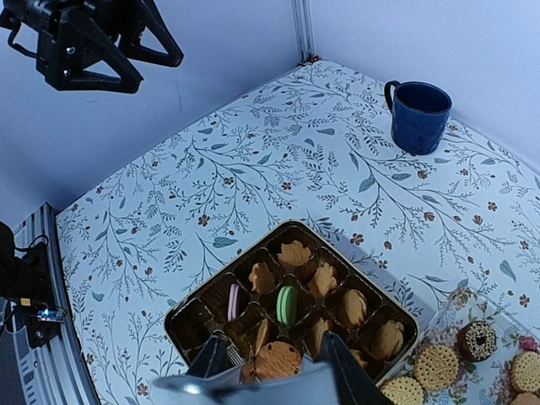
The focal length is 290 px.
(1) Which side edge of the image is the floral tray @ <483, 383> close to, left or right? Answer in JSON.
Solution: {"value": "right"}
(2) If this photo were printed on thin paper and viewed from the printed side, on which side would the brown cookie @ <386, 343> be: left or right? Answer in JSON.
Solution: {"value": "right"}
